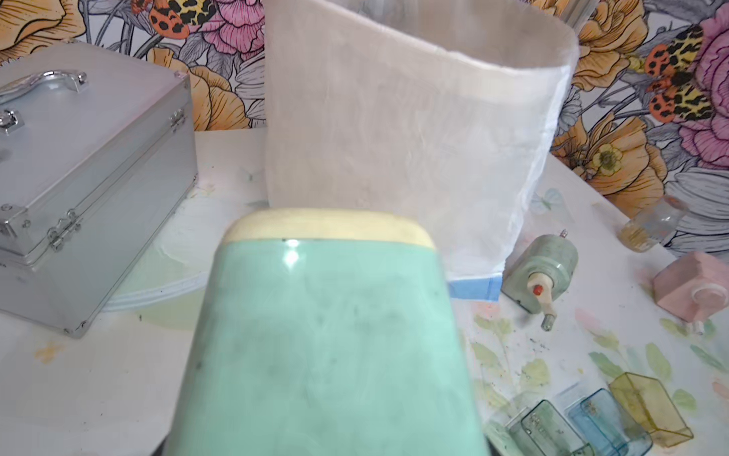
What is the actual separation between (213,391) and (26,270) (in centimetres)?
30.2

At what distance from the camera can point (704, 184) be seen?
69.3 cm

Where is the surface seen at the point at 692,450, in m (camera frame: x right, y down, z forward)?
(0.366, 0.233, 0.442)

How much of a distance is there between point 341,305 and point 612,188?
36.80 inches

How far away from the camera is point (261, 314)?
62mm

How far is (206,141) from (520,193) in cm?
49.6

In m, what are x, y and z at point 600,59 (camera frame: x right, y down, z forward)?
(0.510, -0.349, 0.788)

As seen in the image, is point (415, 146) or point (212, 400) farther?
point (415, 146)

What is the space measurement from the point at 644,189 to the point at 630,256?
0.641 ft

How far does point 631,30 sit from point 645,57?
61mm

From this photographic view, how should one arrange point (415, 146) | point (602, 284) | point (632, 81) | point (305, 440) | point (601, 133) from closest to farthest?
1. point (305, 440)
2. point (415, 146)
3. point (602, 284)
4. point (632, 81)
5. point (601, 133)

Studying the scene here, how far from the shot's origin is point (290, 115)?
0.28 meters

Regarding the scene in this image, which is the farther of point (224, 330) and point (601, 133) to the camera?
point (601, 133)

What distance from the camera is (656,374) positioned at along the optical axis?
50.2cm

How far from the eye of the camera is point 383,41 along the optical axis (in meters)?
0.21

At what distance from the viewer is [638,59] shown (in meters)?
0.73

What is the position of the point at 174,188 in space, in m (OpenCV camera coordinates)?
(-0.254, -0.050, 0.421)

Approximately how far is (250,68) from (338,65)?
38.5 centimetres

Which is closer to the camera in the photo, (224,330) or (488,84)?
(224,330)

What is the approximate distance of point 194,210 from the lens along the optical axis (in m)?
0.46

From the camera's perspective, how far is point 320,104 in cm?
25.8

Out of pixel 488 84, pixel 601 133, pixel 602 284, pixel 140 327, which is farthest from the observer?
pixel 601 133

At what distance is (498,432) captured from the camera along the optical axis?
1.268 feet
